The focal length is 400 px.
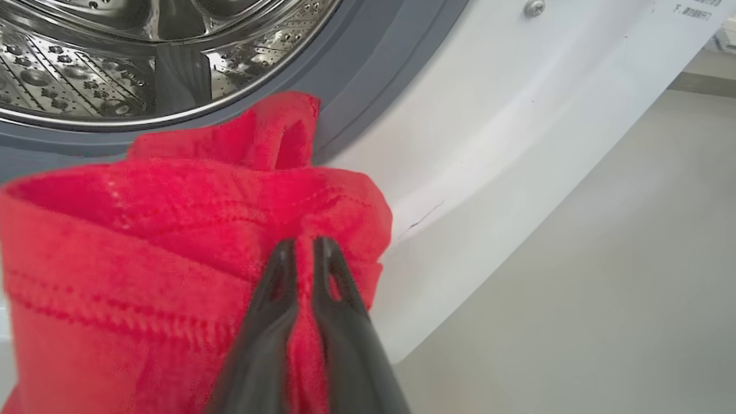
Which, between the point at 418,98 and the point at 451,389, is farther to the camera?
the point at 451,389

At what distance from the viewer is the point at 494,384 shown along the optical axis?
0.55 m

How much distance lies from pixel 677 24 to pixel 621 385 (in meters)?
0.60

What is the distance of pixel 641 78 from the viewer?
7.25 inches

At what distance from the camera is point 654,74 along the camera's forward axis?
0.19 meters

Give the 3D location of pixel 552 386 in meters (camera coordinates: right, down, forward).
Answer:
(0.245, 0.240, 0.572)

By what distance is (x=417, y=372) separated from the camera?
52.0cm

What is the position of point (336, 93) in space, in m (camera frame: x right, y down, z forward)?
(-0.014, -0.049, 0.168)

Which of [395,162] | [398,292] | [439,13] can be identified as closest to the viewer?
[439,13]

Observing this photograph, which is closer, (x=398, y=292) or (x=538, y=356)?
(x=398, y=292)

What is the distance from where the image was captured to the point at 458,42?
16.1 centimetres

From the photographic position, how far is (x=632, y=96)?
0.19 metres

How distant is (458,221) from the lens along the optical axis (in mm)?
243

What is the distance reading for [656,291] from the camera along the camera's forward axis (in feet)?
2.53

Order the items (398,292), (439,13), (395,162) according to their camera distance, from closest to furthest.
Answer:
(439,13) → (395,162) → (398,292)

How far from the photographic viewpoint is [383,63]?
155 mm

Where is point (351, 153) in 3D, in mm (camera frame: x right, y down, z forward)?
(-8, -26, 196)

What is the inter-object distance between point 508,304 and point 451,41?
0.56 m

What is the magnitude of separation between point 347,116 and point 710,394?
0.78m

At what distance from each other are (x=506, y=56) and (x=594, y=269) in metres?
0.70

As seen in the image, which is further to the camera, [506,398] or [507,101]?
[506,398]

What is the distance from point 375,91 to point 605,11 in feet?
0.33

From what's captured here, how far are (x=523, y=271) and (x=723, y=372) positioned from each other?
0.35 metres
